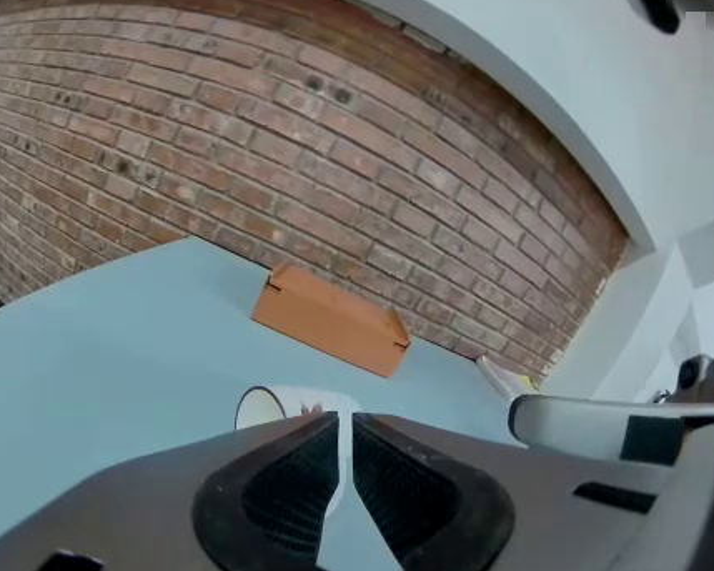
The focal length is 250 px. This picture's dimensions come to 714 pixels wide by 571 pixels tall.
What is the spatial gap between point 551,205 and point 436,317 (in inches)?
18.31

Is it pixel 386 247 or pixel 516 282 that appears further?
pixel 516 282

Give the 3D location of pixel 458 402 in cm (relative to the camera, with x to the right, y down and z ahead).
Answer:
(19.6, 22.2, 43.9)

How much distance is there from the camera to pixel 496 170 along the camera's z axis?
56.5cm

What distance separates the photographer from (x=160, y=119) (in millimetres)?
439

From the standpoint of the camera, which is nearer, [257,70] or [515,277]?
[257,70]

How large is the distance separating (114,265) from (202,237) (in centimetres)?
27.2

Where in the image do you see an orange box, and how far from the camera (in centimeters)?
[332,322], 36.3 centimeters

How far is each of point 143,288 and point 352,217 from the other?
43.1 centimetres

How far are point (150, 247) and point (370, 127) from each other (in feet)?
2.000

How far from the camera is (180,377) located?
0.205 metres

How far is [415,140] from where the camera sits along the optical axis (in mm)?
528

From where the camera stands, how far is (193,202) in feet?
1.675

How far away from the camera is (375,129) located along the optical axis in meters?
0.512

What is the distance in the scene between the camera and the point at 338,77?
0.467 metres

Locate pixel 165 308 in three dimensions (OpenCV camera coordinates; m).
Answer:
(-0.247, 0.029, 0.274)

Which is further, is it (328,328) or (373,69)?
(373,69)

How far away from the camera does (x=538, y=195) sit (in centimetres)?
59.4
